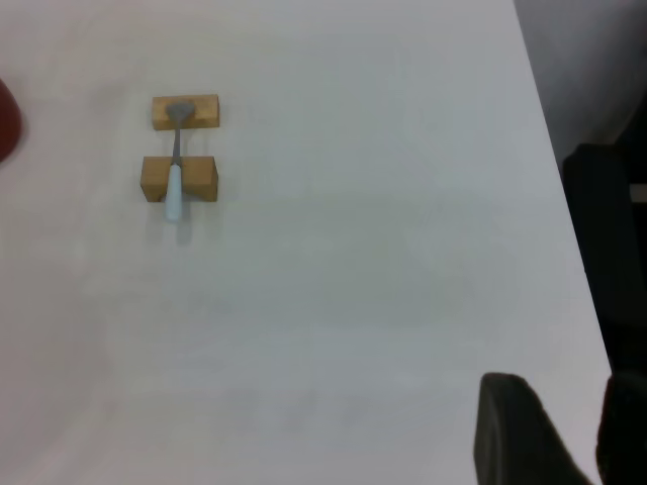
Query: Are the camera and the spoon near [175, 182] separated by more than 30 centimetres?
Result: yes
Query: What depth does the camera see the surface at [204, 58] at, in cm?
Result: 62.6 centimetres
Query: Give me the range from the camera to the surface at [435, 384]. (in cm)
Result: 46.5 centimetres
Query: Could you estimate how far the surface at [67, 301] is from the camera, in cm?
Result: 49.5 centimetres
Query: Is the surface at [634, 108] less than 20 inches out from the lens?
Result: no
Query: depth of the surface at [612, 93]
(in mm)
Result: 971 millimetres
